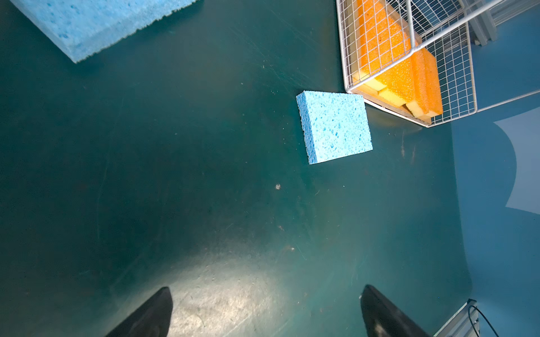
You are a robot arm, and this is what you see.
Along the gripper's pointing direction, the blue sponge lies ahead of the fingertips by 17 centimetres.
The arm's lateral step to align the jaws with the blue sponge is 9 centimetres right.
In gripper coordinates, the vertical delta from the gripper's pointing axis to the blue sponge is 4 centimetres up.
